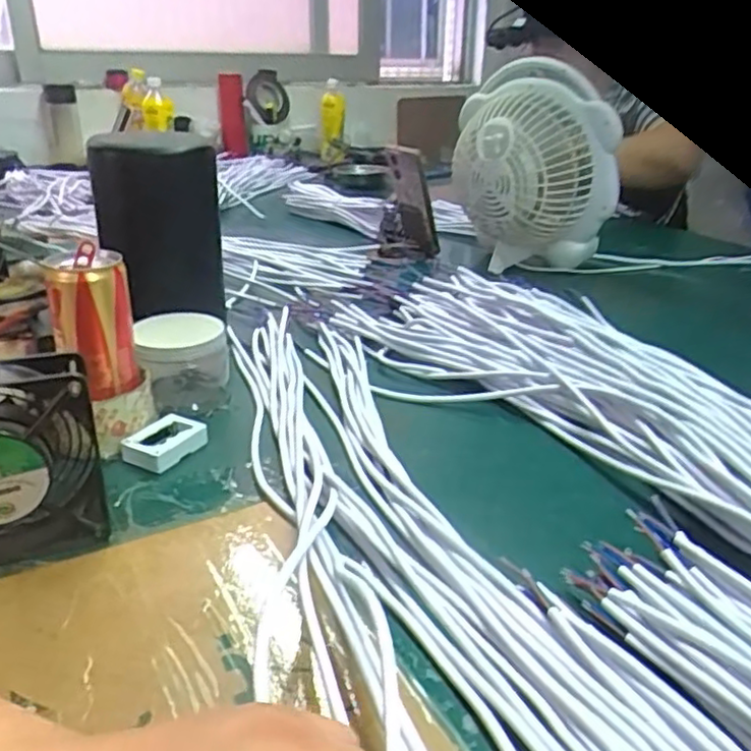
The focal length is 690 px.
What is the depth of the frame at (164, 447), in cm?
54.7
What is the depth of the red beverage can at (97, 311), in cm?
53.2
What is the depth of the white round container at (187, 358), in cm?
62.3
